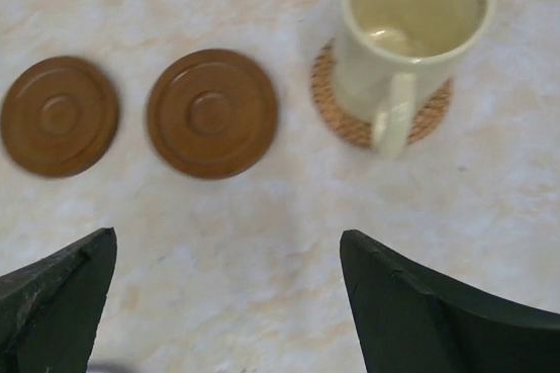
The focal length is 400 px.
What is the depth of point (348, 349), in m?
0.277
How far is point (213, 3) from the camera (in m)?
0.349
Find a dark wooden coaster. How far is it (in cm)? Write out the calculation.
Location: (212, 109)
Edge pixels: (147, 114), (277, 114)
Size in the image = 277 - 147 = 130 px
True size ≈ 10.6 cm
Depth = focal length * true size / size in the image = 400 * 10.6 / 130 = 32.6 cm
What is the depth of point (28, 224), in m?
0.329
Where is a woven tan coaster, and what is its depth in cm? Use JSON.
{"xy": [350, 127], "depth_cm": 30.5}
